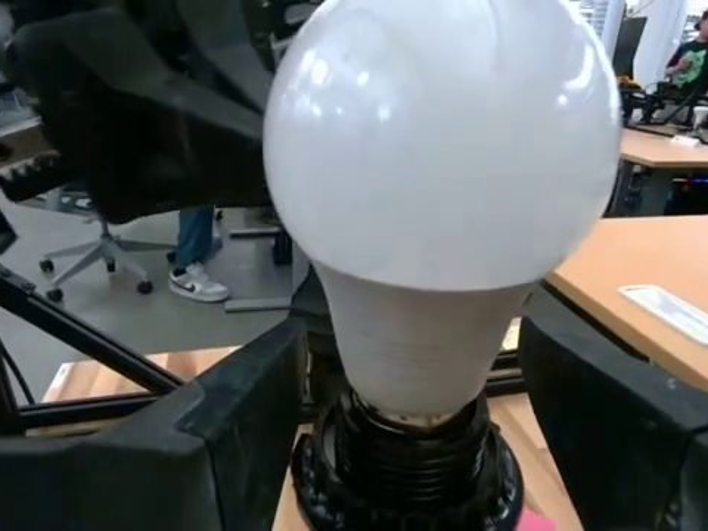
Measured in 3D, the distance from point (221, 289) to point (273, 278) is 28.7 centimeters.
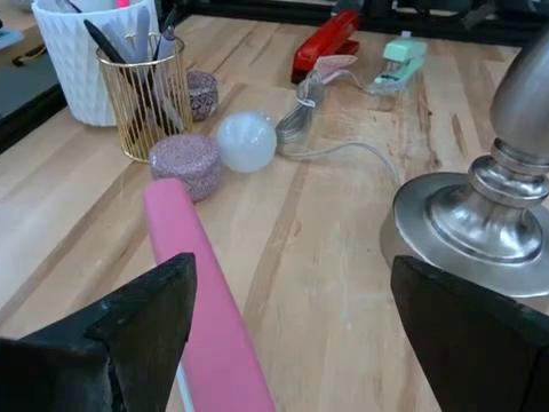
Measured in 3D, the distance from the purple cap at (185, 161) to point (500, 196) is 23.5 centimeters.
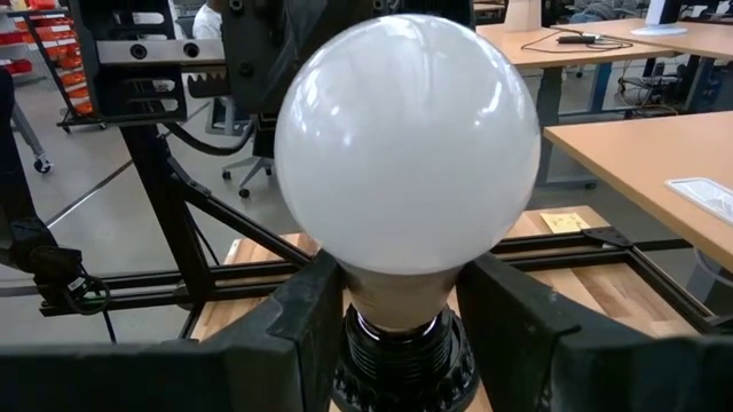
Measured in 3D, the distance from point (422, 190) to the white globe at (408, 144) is 0.9 centimeters.
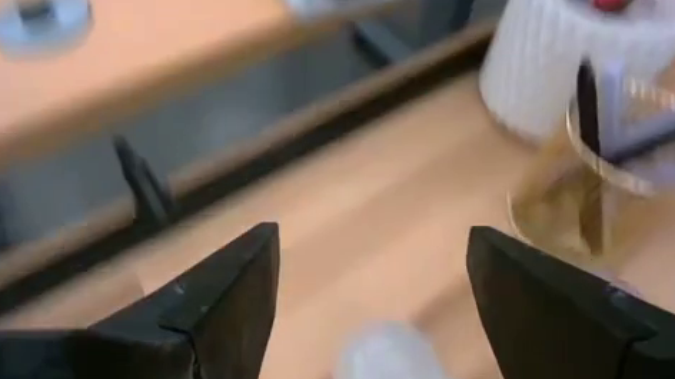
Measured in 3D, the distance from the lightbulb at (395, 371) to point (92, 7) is 35.6 centimeters.
